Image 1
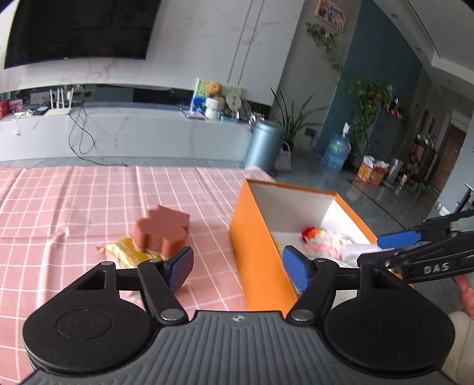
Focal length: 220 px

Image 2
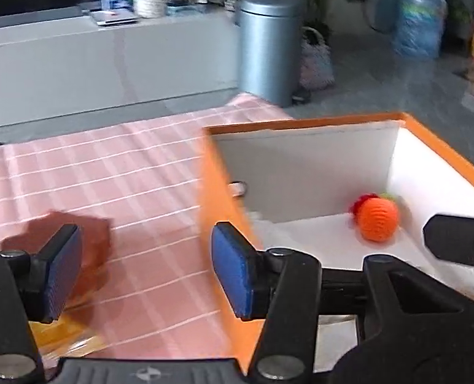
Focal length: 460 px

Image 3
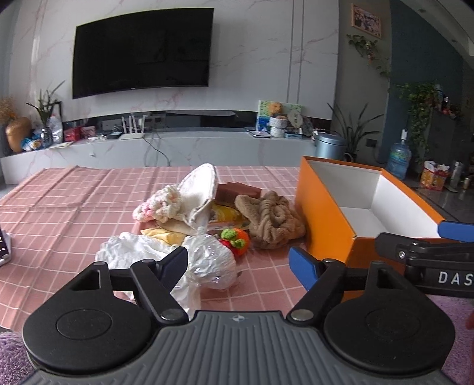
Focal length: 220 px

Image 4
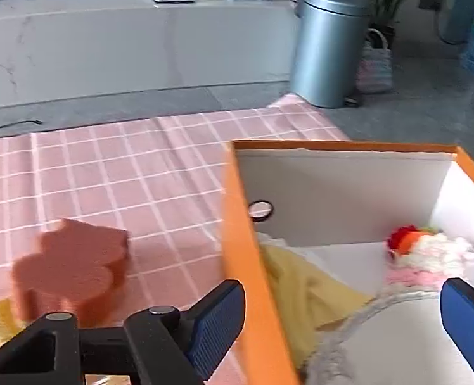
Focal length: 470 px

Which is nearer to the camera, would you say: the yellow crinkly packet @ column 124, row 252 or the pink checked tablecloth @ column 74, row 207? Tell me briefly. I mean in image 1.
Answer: Should be the yellow crinkly packet.
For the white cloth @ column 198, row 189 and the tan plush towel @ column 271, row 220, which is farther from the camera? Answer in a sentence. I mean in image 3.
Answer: The white cloth is deeper.
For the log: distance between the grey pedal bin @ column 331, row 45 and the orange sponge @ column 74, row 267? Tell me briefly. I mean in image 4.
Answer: Close to 1380mm.
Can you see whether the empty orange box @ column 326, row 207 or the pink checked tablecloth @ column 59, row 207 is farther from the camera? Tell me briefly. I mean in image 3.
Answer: The pink checked tablecloth.
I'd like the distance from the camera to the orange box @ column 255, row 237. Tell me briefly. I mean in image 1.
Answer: 301mm.
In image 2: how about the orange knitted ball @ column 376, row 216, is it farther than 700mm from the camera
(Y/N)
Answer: N
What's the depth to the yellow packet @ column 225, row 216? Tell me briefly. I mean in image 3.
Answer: Somewhere near 369mm.
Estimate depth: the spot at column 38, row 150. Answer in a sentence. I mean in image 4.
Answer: I'd say 532mm.
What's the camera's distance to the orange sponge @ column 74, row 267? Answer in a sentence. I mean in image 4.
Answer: It's about 323mm away.
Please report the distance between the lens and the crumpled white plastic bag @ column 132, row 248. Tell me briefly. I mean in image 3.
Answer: 299mm or so.
